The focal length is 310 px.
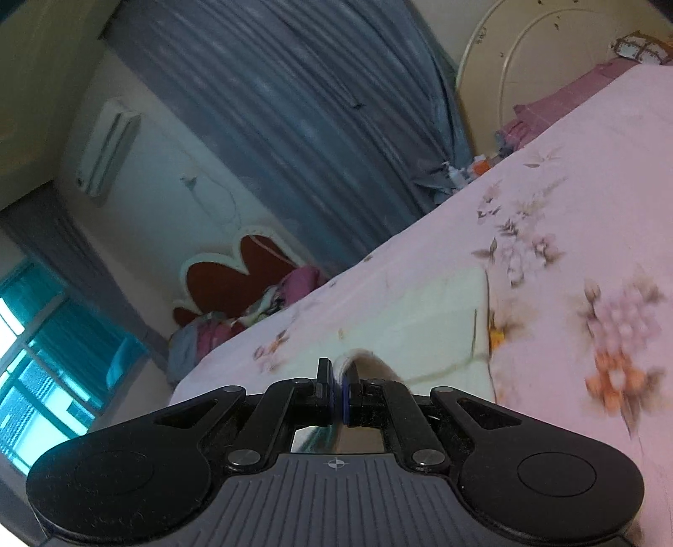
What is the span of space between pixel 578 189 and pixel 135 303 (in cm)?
287.5

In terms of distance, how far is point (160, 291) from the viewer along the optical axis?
2.403 meters

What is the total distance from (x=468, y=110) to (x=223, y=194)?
60.42 inches

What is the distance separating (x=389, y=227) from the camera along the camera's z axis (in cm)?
174.2

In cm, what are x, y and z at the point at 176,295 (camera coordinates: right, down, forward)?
(-135.8, 3.9, 238.9)

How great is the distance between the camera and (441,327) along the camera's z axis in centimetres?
41.7

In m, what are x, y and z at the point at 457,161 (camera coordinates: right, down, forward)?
(0.611, -0.662, 1.419)

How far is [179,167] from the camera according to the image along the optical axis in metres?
1.771

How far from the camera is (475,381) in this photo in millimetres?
314

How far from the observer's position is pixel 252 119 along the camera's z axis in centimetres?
147.9

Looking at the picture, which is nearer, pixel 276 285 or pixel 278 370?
pixel 278 370

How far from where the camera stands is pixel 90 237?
2.183 metres

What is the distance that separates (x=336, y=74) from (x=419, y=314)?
1.400 m

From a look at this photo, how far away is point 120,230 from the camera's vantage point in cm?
211.5

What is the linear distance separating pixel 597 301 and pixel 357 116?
4.825 feet

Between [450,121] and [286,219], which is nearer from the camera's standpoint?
[450,121]

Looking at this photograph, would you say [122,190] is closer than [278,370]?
No
